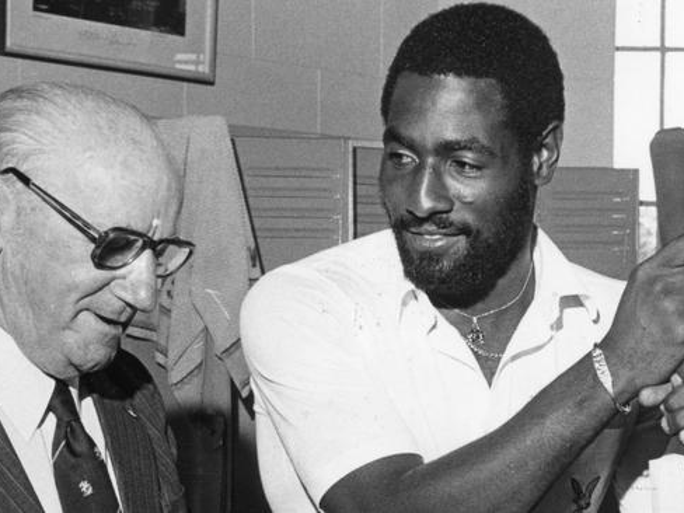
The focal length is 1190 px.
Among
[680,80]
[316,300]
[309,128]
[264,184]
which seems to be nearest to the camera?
[316,300]

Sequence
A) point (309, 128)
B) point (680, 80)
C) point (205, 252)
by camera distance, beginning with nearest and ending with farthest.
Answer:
point (205, 252) < point (309, 128) < point (680, 80)

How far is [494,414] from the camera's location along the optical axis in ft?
5.66

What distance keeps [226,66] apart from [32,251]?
252 centimetres

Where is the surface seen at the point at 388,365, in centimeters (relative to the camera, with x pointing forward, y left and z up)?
(172, -7, -16)

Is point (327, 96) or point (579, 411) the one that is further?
point (327, 96)

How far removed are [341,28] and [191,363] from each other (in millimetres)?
1807

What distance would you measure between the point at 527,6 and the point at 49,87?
3643 mm

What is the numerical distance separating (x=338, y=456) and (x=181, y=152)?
4.43 ft

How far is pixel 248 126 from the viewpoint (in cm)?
376

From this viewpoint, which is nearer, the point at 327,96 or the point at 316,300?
the point at 316,300

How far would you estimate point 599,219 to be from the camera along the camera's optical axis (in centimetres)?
382

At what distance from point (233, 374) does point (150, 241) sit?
151 cm

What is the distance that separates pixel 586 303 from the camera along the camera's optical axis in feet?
6.07

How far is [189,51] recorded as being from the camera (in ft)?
11.6

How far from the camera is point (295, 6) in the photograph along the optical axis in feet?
13.0

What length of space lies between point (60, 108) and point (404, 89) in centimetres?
64

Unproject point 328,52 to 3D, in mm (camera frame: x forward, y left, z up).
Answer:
(4114, 46, 707)

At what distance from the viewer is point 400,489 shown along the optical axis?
1.46 meters

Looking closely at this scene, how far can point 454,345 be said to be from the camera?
175cm

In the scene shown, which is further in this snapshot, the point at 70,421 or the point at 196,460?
the point at 196,460

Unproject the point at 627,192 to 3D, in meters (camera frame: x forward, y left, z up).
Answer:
(3.85, -0.92, 0.21)

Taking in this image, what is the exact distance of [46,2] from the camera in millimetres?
3067
